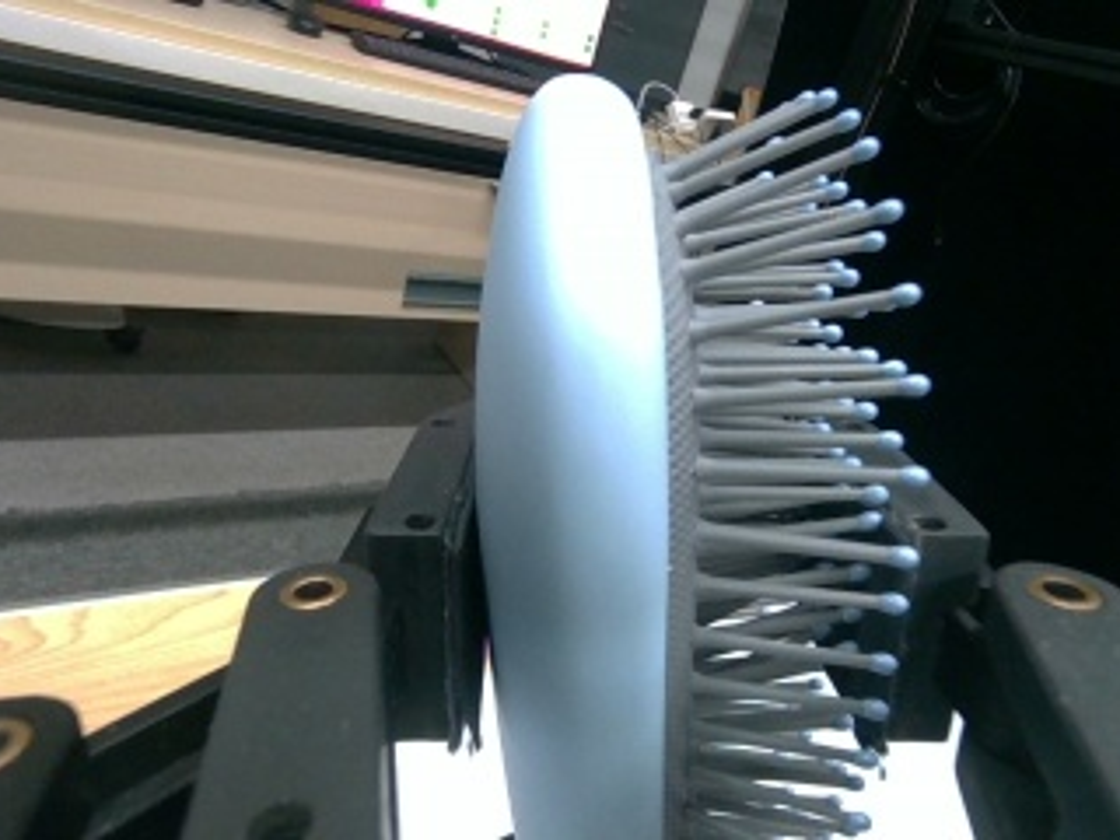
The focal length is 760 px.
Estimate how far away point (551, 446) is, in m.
0.070
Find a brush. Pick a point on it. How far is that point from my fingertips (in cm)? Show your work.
Where the fingertips would meet: pixel (634, 463), depth ≈ 11.2 cm
Brush: pixel (670, 687), depth ≈ 7.2 cm
Forward = object depth - fingertip depth = 7.2 - 11.2 = -4.0 cm
Right of the fingertips ≈ 0.0 cm
Down from the fingertips ≈ 1.9 cm
Distance = √(forward² + right² + down²) = √((-4.0)² + 0.0² + 1.9²) = 4.4 cm
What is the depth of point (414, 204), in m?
1.293
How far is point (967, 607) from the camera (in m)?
0.080
